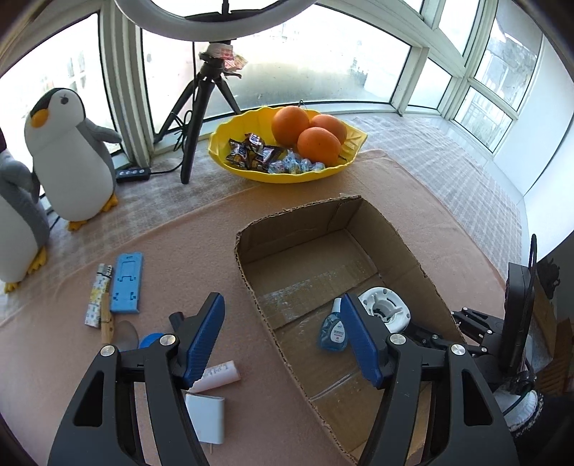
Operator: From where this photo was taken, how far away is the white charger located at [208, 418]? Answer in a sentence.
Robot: The camera is 5.3 inches from the white charger located at [208, 418].
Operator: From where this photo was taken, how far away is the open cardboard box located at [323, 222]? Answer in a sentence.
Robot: The camera is 10.3 inches from the open cardboard box located at [323, 222].
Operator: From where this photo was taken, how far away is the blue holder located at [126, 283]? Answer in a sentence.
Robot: The camera is 8.1 inches from the blue holder located at [126, 283].
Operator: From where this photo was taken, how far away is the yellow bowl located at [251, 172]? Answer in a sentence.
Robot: The camera is 10.6 inches from the yellow bowl located at [251, 172].
